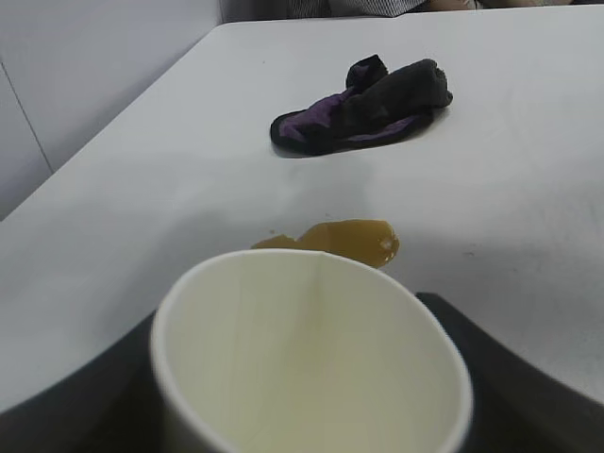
Guess how far the surface at (87,103) is from the lens. I need it in cm. Approx. 44.9 centimeters
Please report how much more distance separates the camera from the surface at (483,159) than from the surface at (134,365). I need it in cm. Approx. 26.2 centimeters
please estimate depth for the surface at (367,280)
I need it in cm. Approx. 11.4 centimeters
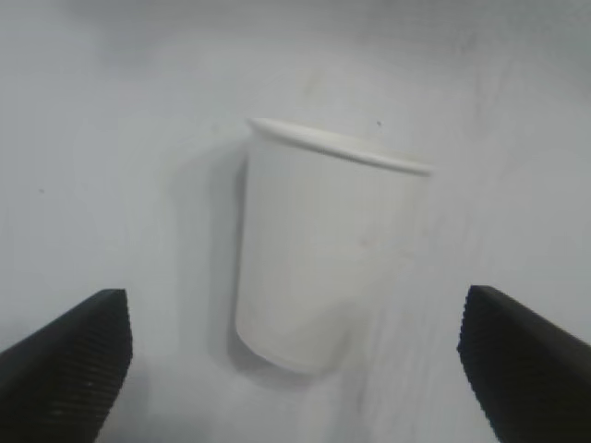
Guess how far the surface at (31,89) is from the lens. I need it in cm. Approx. 21.6 centimeters
Please report how much more distance separates the camera from the surface at (142,296) than from the surface at (121,355). I need it in cm. Approx. 10.4 centimeters
please estimate depth for the surface at (553,234)
I need it in cm. Approx. 21.1 centimeters
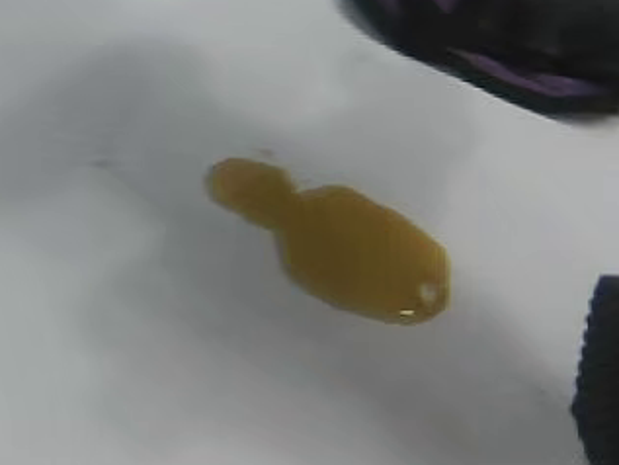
Guess how far the surface at (567,251) is from the lens. I need it in cm. Approx. 39.1 centimeters
please estimate depth for the surface at (291,272)
I need it in cm. Approx. 33.6 centimeters
